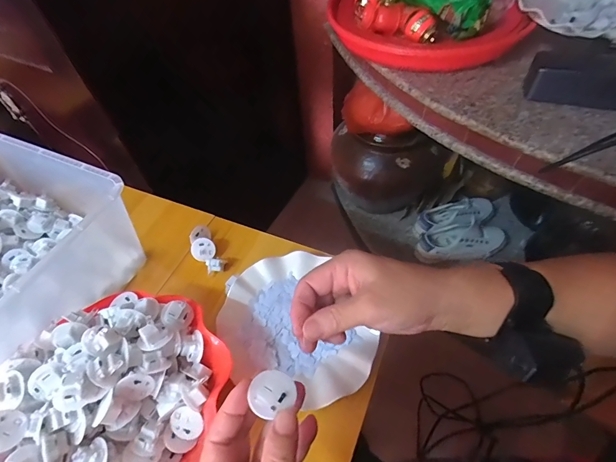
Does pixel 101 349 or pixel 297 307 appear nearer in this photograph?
pixel 297 307

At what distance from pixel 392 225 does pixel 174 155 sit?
72.0 centimetres

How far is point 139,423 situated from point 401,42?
0.648 meters

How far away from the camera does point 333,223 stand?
124.7 centimetres

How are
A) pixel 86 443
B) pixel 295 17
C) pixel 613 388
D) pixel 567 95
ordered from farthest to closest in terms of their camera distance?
pixel 295 17 → pixel 567 95 → pixel 613 388 → pixel 86 443

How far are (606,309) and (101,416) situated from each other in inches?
17.40

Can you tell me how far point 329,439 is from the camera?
13.79 inches

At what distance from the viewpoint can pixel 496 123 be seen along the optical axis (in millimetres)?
492

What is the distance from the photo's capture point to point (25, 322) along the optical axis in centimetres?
40.8

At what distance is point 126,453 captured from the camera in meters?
0.319

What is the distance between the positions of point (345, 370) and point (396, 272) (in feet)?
0.523

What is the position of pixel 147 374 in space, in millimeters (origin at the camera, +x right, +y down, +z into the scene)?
(-149, 134, 323)

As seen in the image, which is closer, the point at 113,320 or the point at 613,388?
the point at 113,320

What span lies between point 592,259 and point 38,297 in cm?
60.2

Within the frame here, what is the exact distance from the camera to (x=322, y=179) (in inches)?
47.23

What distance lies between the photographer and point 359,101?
0.835 m

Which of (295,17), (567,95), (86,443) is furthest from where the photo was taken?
(295,17)

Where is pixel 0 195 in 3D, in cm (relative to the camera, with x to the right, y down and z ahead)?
(-44.2, -5.2, 49.9)

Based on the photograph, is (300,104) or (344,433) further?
(300,104)

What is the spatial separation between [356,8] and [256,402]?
27.57 inches

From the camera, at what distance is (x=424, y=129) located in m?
0.587

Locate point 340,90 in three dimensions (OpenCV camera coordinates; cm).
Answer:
(8.7, -37.7, 93.3)

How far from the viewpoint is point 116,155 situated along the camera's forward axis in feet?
2.038
